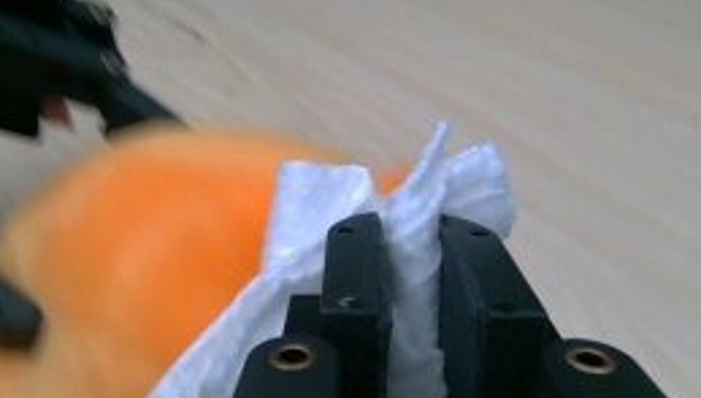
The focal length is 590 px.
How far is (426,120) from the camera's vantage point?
331 millimetres

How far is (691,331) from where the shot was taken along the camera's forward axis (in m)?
0.226

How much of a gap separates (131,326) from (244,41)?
1.074ft

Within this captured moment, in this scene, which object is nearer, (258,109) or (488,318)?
(488,318)

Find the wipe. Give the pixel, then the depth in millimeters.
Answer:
(412, 212), 112 millimeters

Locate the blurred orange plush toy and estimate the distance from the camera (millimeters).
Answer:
(128, 272), 111 millimeters

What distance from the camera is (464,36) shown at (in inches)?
15.62

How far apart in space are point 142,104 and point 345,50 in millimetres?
224

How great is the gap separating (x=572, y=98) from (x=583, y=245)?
115mm

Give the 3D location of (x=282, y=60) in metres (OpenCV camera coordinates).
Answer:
(-0.044, -0.089, 0.383)

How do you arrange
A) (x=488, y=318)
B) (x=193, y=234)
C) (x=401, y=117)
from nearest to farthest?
(x=488, y=318)
(x=193, y=234)
(x=401, y=117)

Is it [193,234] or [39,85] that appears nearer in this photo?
[193,234]

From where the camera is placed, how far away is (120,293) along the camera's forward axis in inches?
4.29

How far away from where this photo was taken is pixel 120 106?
0.606 feet

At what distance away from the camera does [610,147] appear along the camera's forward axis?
12.13 inches

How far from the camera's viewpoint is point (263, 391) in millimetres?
61

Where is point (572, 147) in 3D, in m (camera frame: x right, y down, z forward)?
(0.116, -0.027, 0.309)

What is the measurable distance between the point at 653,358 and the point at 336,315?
0.631 feet

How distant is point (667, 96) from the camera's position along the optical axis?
339 mm
